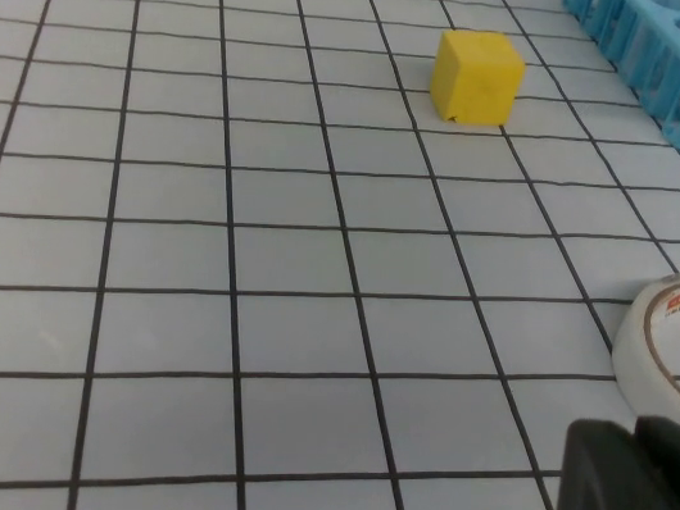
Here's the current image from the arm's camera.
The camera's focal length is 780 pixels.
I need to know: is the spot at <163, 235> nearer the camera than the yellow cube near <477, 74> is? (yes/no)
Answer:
yes
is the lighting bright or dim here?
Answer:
Fairly dim, with soft glare
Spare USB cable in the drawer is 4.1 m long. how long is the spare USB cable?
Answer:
The spare USB cable is 4.1 m long.
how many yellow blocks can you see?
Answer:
Just one
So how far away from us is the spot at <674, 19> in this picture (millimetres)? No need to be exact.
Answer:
470mm
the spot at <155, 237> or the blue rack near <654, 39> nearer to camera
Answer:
the spot at <155, 237>
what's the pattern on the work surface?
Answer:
It has a grid of dark lines on a pale background.
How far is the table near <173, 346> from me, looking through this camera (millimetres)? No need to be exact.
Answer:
289mm
